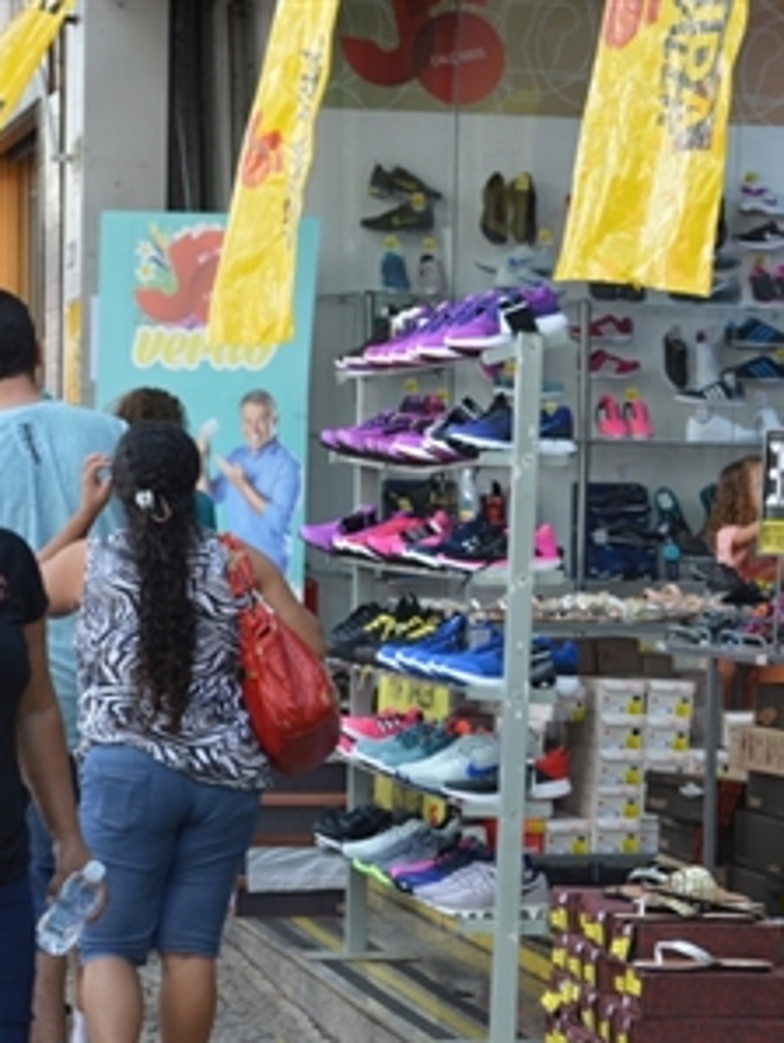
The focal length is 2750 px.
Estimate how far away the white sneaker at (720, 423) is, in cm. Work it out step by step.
Edge pixels: (685, 425), (765, 428)
Actual size parallel to the image plane ≈ 39.8 cm
Size in the image = sqrt((765 - 685)^2 + (428 - 425)^2) = 80 px
Distance = focal length * actual size / size in the image = 2750 * 39.8 / 80 = 1368.1 cm
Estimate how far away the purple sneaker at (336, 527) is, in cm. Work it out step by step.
Edge pixels: (304, 542), (380, 519)
Actual size parallel to the image plane ≈ 28.3 cm
Size in the image = sqrt((380 - 304)^2 + (542 - 519)^2) = 79 px
Distance = focal length * actual size / size in the image = 2750 * 28.3 / 79 = 985.1 cm
